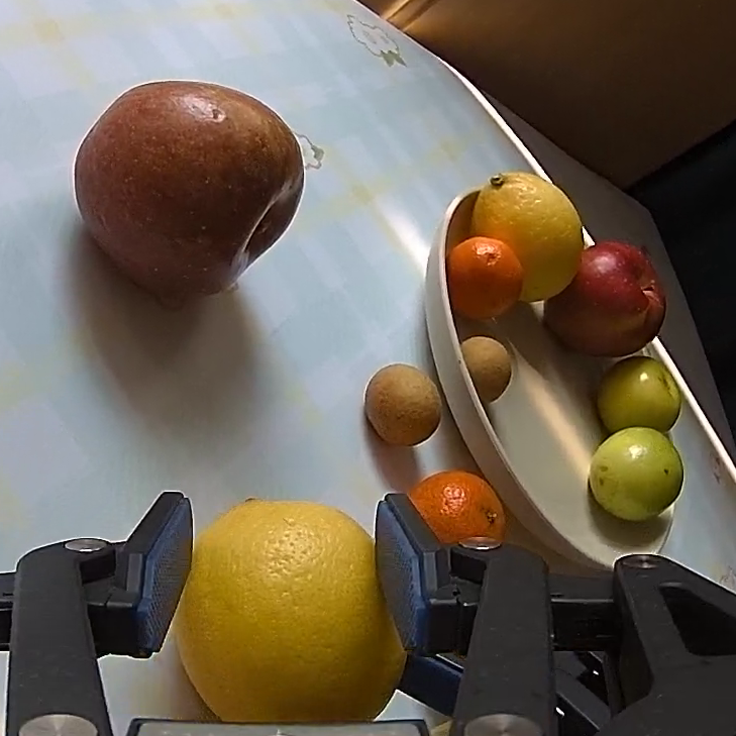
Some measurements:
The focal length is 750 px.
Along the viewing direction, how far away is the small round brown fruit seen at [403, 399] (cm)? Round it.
25 cm
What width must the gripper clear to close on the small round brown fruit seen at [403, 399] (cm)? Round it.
3 cm
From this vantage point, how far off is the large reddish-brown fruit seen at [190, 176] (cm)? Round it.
19 cm
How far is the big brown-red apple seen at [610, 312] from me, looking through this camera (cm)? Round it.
34 cm
